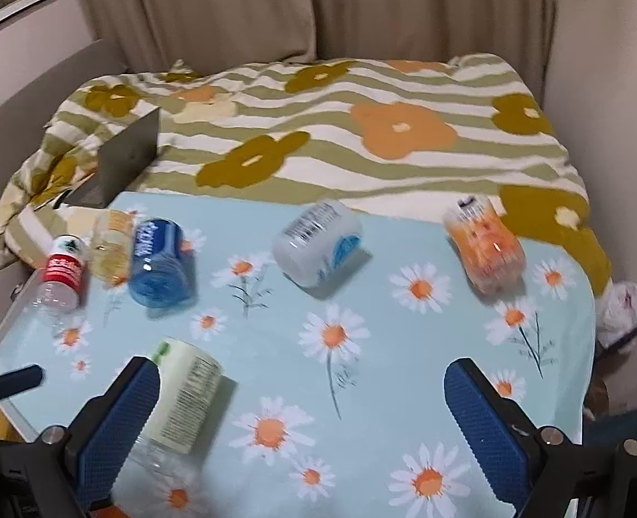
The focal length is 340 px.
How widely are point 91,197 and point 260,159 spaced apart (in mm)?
553

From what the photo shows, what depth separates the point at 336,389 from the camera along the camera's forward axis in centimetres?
27.4

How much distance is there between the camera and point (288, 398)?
273 millimetres

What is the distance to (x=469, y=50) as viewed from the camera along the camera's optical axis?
47.07 inches

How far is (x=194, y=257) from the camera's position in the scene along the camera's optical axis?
0.396 meters

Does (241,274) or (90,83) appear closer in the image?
(241,274)

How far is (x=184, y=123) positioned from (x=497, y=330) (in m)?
1.113

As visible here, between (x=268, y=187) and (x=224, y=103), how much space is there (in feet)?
1.959

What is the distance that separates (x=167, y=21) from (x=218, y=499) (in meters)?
1.918

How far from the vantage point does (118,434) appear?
2.94 inches

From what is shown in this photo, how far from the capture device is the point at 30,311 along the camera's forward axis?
1.177ft

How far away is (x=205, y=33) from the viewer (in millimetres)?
1354

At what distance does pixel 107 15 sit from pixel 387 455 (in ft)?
6.891

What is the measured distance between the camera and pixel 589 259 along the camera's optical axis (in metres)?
0.390

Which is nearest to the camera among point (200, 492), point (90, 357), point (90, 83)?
point (200, 492)

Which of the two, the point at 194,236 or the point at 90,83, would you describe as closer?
the point at 194,236

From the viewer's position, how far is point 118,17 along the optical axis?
1.220m

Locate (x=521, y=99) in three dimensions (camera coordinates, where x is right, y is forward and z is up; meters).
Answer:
(0.636, 0.839, 0.493)

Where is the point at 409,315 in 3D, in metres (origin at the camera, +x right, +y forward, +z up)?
(0.086, 0.310, -0.052)

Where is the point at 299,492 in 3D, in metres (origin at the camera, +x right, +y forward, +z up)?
(-0.012, 0.219, -0.180)

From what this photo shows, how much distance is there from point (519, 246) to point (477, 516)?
9.19 inches

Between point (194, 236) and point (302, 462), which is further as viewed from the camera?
point (194, 236)

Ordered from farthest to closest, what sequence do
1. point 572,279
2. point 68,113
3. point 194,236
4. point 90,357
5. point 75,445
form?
1. point 68,113
2. point 194,236
3. point 90,357
4. point 572,279
5. point 75,445
